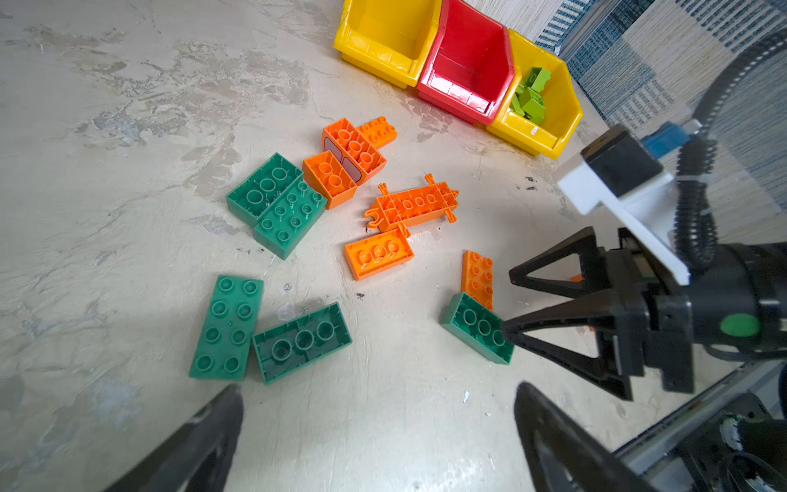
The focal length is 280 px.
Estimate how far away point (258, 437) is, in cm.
18.2
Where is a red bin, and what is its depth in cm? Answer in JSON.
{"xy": [468, 69], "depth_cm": 50.2}
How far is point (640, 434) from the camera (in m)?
0.29
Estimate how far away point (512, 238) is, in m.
0.35
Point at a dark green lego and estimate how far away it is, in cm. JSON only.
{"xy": [219, 361], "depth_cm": 17.8}
